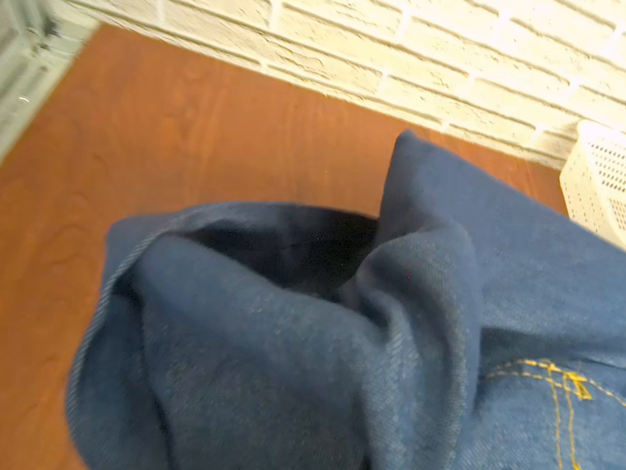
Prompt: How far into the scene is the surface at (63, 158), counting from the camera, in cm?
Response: Along the camera's viewing axis, the surface at (63, 158) is 48.7 centimeters out.

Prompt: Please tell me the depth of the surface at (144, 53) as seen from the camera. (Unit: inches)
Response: The distance between the lens and the surface at (144, 53) is 23.3 inches.

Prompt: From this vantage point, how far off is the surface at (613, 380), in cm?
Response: The surface at (613, 380) is at a depth of 14.9 centimeters.

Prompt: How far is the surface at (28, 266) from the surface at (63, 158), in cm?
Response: distance from the surface at (28, 266) to the surface at (63, 158) is roughly 12.3 centimeters

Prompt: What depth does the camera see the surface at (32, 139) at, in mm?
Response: The surface at (32, 139) sits 492 millimeters from the camera.

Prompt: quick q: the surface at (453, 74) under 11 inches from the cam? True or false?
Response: False

